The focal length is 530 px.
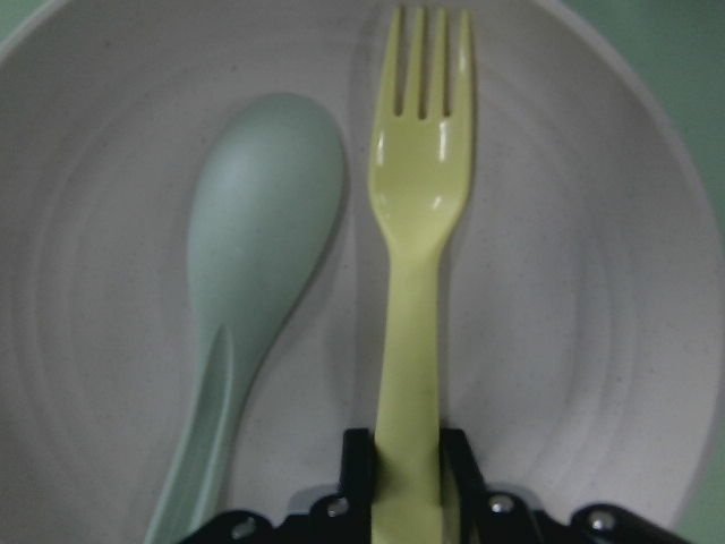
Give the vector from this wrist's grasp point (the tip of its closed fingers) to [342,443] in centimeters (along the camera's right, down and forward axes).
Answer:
(-1.9, -0.7, -0.3)

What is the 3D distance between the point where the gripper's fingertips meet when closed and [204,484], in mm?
62

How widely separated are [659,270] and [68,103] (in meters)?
0.151

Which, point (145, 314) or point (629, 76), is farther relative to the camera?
point (145, 314)

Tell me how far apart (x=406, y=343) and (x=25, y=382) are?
110 millimetres

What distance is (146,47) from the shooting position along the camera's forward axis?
5.01 inches

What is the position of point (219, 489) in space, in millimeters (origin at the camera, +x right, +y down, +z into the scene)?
(-45, 66, 162)

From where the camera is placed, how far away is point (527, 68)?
0.404 ft

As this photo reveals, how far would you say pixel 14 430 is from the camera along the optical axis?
0.151m

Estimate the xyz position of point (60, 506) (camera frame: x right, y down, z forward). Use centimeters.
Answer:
(-9.2, 7.0, 15.8)

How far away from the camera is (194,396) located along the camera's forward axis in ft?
0.503

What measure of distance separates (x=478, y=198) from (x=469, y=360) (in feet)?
0.150

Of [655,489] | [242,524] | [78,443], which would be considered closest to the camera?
[242,524]

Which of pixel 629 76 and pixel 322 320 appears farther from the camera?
pixel 322 320

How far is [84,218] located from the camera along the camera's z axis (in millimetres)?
144

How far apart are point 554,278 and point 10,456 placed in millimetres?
161

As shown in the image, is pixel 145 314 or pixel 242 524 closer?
pixel 242 524

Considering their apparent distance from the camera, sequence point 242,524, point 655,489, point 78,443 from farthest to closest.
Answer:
point 78,443, point 655,489, point 242,524

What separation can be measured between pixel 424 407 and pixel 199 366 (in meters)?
0.064

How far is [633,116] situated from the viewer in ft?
0.370

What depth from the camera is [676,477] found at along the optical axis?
5.10 inches

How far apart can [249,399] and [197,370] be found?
1.7 cm

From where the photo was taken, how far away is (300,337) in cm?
15.0

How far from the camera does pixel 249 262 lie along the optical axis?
0.442 feet

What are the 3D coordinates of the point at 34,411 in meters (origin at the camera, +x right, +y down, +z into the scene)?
(-0.096, 0.040, 0.153)

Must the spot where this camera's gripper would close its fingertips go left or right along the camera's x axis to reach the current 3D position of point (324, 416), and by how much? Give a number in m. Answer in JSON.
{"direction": "left", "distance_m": 0.024}
